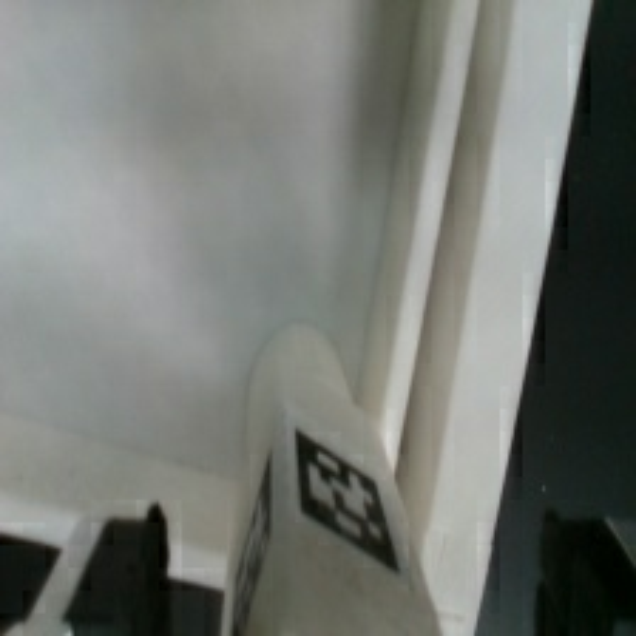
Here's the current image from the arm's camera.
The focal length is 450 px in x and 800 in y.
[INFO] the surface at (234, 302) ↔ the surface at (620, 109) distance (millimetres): 130
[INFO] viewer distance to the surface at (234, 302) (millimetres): 141
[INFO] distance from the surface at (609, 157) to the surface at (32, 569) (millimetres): 206
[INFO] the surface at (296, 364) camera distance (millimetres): 134
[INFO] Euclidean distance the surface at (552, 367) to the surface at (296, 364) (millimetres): 92
